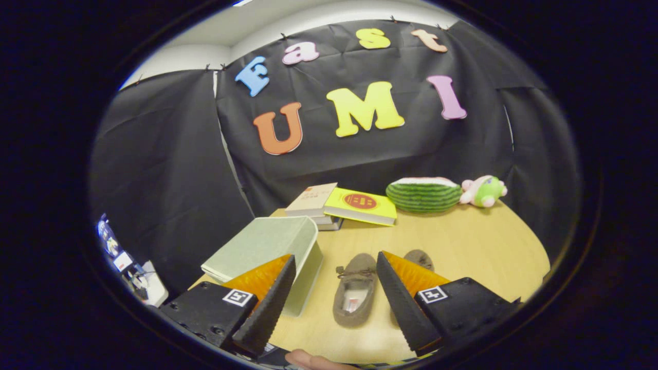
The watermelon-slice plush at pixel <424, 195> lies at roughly 52.1 cm from the camera.
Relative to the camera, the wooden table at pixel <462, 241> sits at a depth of 33.3 cm.
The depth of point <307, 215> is 59.9 cm.
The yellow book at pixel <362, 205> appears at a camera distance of 59.8 cm.
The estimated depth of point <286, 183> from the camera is 97.8 cm.
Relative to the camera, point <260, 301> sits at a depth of 6.4 cm.
